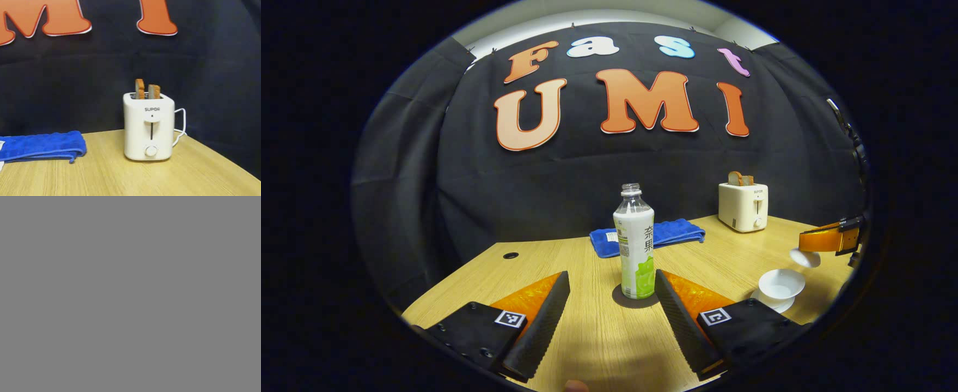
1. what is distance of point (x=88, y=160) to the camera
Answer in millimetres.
455 millimeters
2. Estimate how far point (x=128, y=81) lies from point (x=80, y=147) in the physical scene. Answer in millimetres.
314 millimeters
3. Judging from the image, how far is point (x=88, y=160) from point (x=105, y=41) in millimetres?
441 millimeters
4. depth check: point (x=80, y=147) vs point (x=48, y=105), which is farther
point (x=48, y=105)
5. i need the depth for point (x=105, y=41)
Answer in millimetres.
603 millimeters
